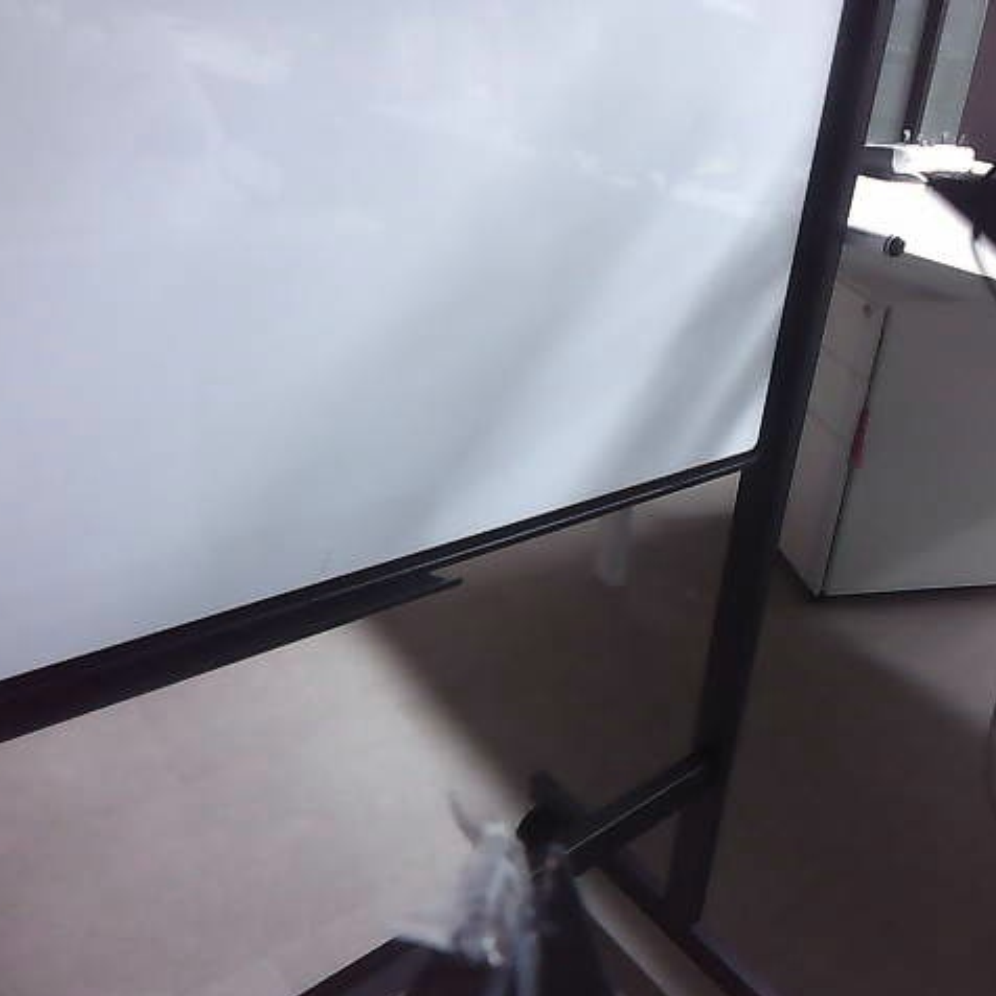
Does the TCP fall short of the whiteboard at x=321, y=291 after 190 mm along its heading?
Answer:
yep
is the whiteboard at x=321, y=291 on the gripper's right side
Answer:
nope
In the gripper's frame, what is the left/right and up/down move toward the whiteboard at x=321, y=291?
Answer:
left 135 mm and down 50 mm
